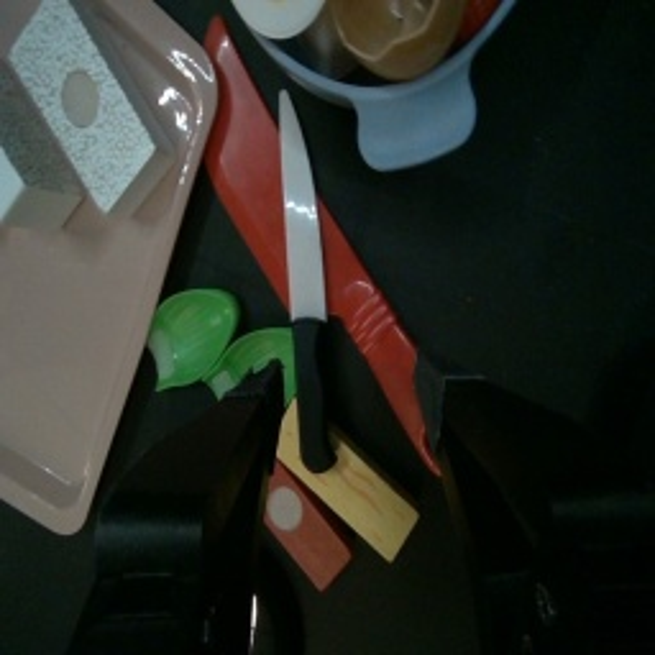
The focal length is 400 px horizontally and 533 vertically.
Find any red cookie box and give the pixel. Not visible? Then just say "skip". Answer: skip
Where in the image can you see a knife? Not visible? Then just say "skip". Answer: [305, 269]
